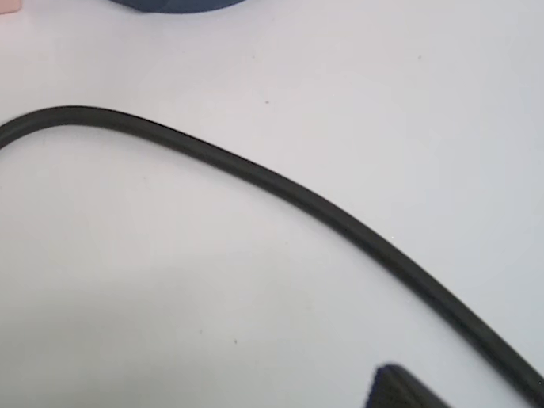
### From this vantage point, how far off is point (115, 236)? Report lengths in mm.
176 mm.

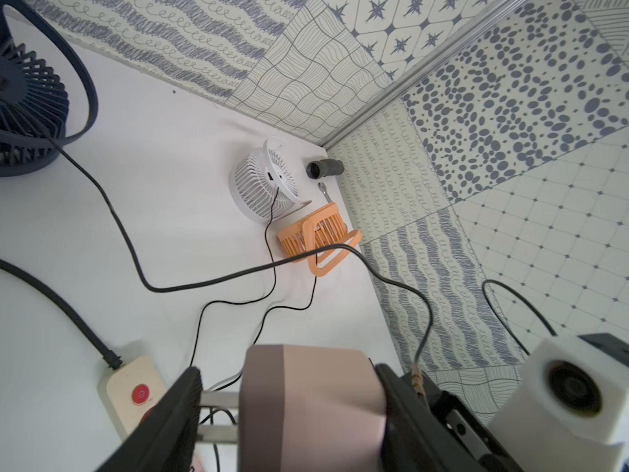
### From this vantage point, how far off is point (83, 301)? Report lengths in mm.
262 mm.

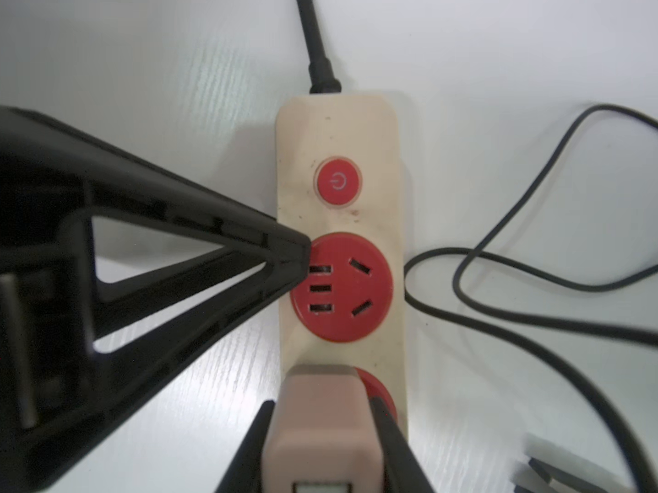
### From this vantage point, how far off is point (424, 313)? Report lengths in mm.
135 mm.

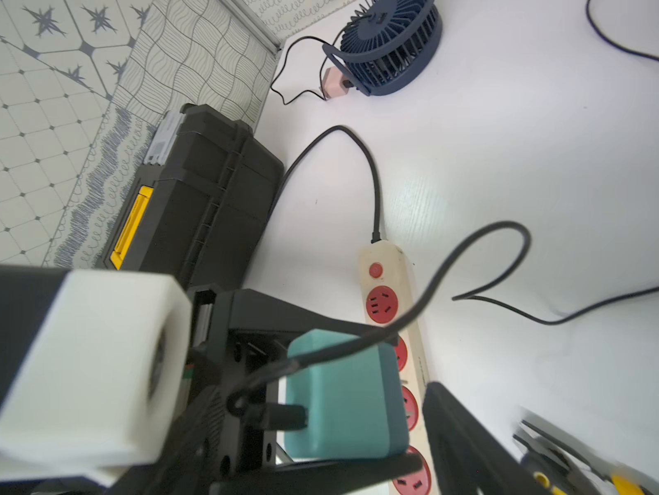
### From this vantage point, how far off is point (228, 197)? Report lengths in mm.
447 mm.

